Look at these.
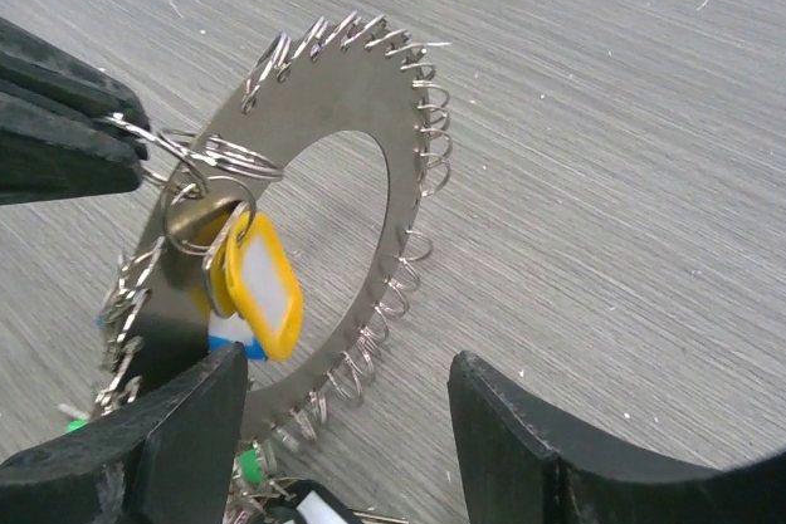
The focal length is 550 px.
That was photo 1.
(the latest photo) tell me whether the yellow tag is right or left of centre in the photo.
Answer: left
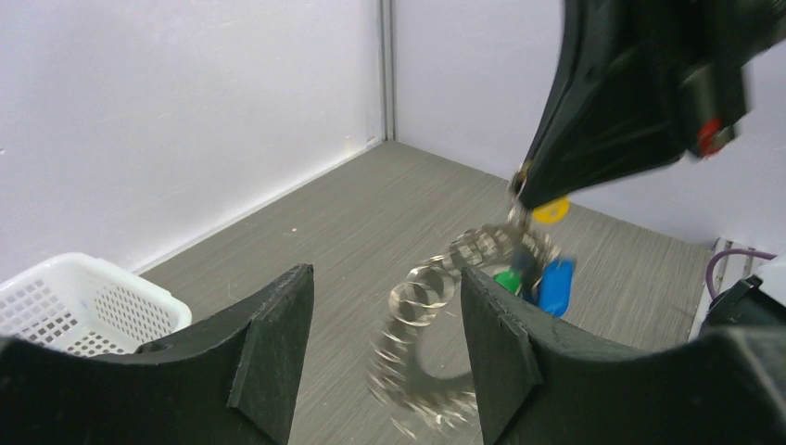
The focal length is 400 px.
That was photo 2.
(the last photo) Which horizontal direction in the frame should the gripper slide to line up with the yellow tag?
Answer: right
